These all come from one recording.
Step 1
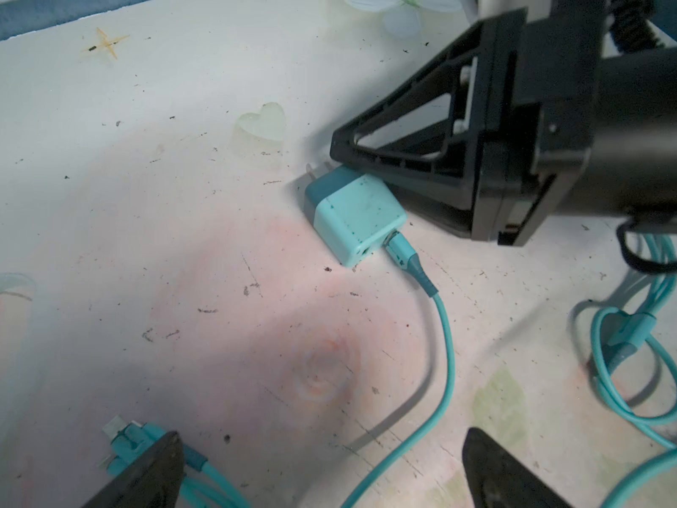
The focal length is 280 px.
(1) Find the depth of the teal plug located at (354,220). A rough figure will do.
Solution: 15 centimetres
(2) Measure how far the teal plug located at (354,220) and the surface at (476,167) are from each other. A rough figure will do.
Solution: 6 centimetres
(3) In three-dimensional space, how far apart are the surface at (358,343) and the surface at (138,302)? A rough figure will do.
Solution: 12 centimetres
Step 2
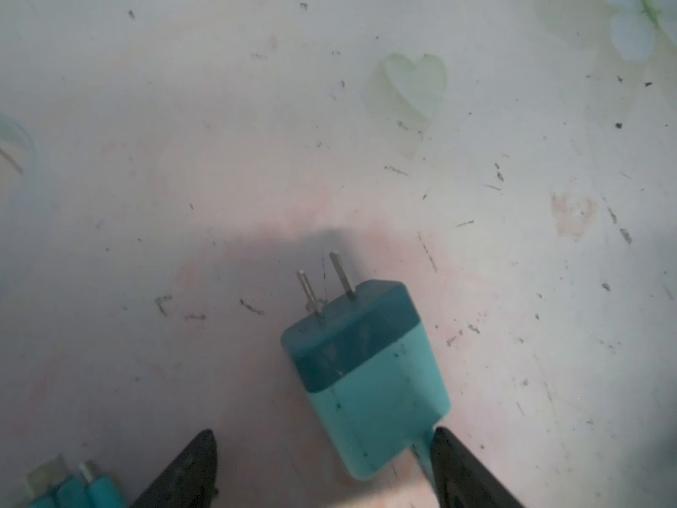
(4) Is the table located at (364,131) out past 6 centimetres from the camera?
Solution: yes
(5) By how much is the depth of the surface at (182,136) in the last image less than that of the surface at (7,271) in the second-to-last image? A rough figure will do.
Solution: 3 centimetres
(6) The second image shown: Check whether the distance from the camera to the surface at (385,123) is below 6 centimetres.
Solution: no
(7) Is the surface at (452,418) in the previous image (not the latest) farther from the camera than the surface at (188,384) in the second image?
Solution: yes
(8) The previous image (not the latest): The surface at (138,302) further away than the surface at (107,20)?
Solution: no
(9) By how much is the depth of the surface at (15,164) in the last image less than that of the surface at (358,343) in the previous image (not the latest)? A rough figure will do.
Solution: 5 centimetres
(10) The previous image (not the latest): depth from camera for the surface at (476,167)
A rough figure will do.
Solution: 12 centimetres
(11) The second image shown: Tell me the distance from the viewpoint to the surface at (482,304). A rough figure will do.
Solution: 13 centimetres
